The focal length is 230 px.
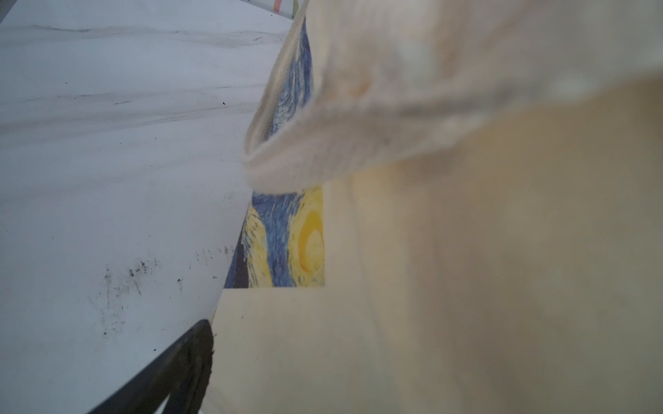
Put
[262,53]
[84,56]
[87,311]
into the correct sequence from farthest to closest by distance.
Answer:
[262,53]
[84,56]
[87,311]

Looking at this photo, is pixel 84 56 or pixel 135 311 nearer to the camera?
pixel 135 311

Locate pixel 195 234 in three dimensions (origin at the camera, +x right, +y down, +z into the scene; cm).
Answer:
(-14.0, 3.2, 24.5)

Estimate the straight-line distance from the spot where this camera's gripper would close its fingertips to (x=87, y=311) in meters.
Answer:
0.227

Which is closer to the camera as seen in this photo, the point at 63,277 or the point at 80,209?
the point at 63,277

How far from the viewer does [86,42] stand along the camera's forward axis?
279mm

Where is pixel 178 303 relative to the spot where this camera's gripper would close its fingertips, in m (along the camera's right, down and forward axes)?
(-0.141, 0.039, 0.123)

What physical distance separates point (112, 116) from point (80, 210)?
0.105m

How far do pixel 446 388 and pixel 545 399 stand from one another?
0.028 meters

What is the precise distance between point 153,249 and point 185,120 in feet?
0.493

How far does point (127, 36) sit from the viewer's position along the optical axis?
0.301 m

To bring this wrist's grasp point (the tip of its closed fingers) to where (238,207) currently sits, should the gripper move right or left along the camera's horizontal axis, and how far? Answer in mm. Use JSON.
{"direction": "left", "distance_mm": 105}

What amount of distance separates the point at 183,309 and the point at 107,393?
0.226ft

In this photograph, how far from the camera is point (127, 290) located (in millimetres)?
208

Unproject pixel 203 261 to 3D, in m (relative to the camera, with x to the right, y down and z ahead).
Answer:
(-0.127, 0.057, 0.238)

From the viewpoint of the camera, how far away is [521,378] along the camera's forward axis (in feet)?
0.247

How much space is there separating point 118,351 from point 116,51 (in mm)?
319

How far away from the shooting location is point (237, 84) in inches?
13.19

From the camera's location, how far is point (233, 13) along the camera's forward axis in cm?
38.8

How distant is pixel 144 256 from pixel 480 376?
0.269 metres

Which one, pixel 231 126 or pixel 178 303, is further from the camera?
pixel 231 126

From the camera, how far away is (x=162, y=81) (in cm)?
29.5

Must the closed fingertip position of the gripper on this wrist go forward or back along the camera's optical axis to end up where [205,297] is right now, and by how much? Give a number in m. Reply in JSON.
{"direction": "forward", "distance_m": 0.132}

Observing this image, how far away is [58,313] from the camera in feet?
0.615

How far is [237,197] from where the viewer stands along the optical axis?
0.275 metres

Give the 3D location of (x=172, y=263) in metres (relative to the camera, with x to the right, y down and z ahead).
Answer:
(-0.152, 0.057, 0.228)

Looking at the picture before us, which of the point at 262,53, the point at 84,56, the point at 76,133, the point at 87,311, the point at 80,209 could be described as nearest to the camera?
the point at 87,311
